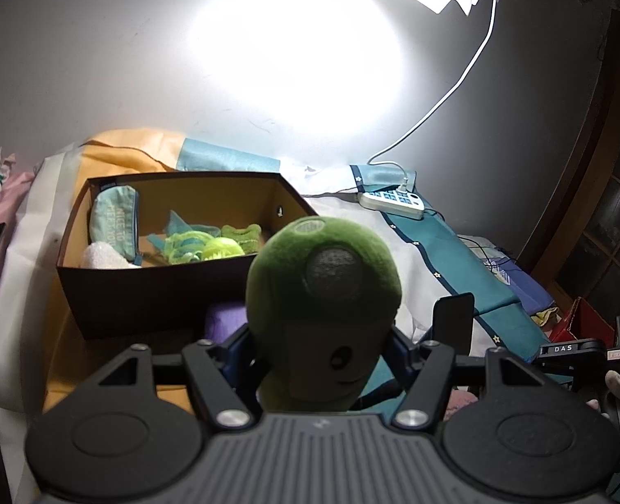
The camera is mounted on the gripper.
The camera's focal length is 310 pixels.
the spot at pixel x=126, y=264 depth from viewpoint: 29.9 cm
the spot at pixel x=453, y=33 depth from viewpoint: 63.3 cm
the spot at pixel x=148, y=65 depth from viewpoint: 49.8 cm
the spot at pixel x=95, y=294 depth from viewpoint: 24.7 cm
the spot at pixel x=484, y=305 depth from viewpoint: 50.0 cm
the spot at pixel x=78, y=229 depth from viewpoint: 30.4 cm
